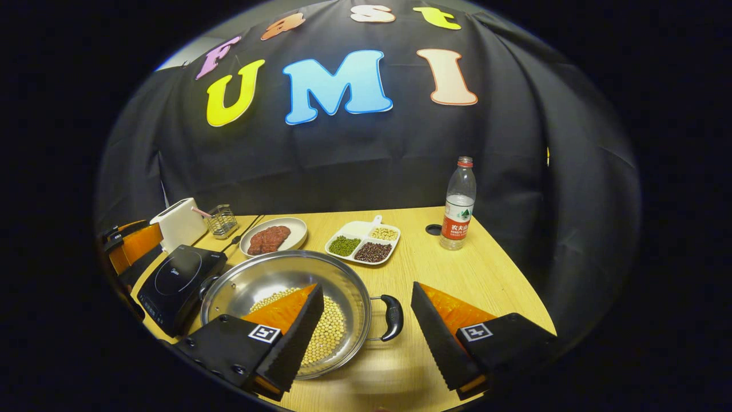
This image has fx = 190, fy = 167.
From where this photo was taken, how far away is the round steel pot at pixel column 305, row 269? 314 millimetres
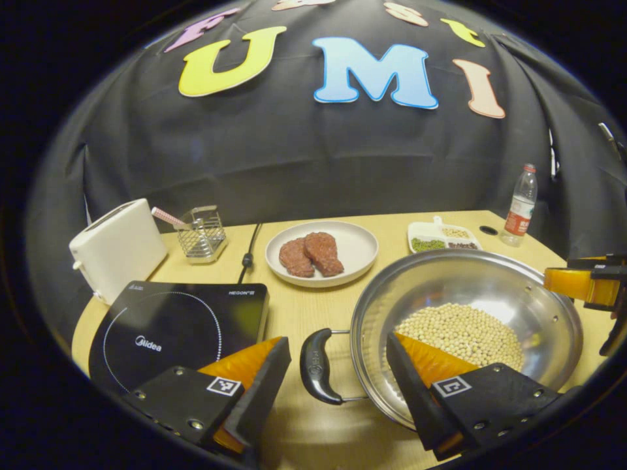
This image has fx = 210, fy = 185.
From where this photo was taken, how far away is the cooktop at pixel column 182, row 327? 187 millimetres
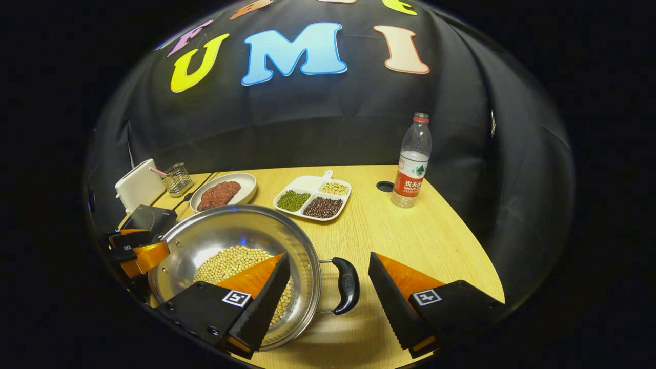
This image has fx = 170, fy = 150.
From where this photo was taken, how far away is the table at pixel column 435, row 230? 279 millimetres
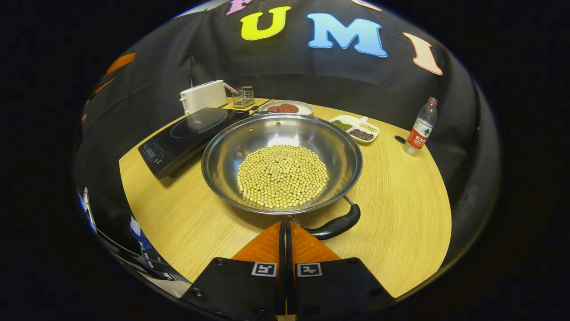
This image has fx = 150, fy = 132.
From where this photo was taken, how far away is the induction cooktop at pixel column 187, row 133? 321 millimetres
